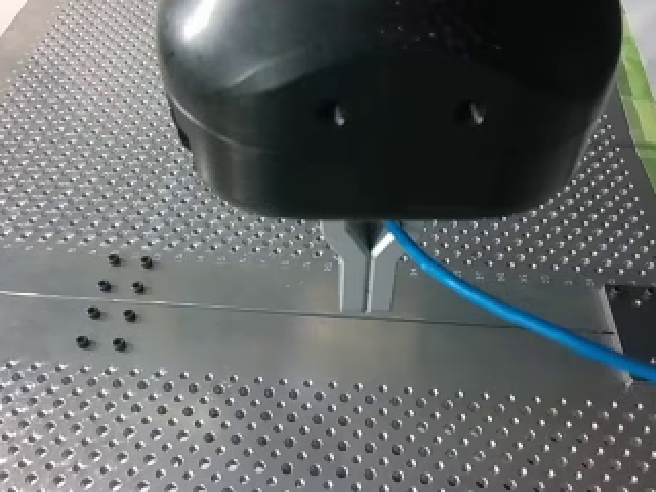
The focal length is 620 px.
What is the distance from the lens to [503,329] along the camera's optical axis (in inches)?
21.06

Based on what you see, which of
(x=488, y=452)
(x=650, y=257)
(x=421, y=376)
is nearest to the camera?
(x=488, y=452)

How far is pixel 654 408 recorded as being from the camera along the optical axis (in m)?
0.49

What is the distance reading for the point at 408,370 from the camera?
50.5 centimetres

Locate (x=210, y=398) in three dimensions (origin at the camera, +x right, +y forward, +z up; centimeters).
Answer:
(-9.2, 48.2, -11.9)

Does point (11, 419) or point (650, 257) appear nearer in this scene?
point (11, 419)

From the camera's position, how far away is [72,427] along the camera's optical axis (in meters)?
0.46

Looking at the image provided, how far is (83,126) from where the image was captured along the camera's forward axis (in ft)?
2.32

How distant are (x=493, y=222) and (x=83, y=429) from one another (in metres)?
0.41

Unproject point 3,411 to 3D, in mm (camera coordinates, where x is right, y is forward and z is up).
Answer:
(-247, 469, -126)

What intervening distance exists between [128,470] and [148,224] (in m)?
0.25

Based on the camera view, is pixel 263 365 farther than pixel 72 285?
No

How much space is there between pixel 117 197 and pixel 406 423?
36.4cm

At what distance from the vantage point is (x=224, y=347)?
0.51 metres

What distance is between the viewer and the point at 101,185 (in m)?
0.64

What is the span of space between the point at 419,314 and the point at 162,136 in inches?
14.05

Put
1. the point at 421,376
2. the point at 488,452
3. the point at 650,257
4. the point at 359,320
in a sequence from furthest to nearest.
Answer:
the point at 650,257, the point at 359,320, the point at 421,376, the point at 488,452

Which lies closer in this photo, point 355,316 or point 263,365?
point 263,365

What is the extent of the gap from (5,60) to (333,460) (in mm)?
656

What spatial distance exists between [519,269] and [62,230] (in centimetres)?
43.5

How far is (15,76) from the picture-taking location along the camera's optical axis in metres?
0.77

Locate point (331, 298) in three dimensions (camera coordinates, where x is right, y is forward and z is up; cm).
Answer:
(0.3, 55.2, -4.7)

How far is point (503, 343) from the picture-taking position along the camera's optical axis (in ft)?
1.72
